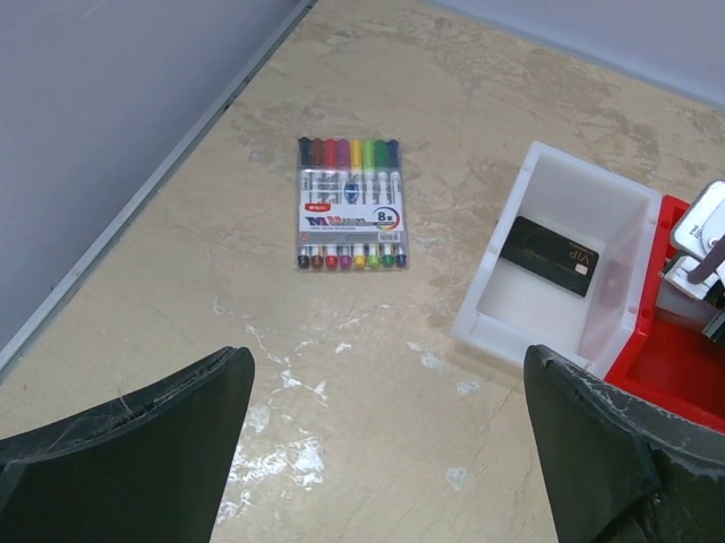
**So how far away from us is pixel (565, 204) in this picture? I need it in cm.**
44.0 cm.

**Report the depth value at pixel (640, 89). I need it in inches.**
Maybe 22.3 in.

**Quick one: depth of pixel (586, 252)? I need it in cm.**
44.6 cm or so.

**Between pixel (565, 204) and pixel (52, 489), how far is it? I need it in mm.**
It's about 447 mm.

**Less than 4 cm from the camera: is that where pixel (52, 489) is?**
No

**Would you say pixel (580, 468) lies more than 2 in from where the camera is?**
Yes

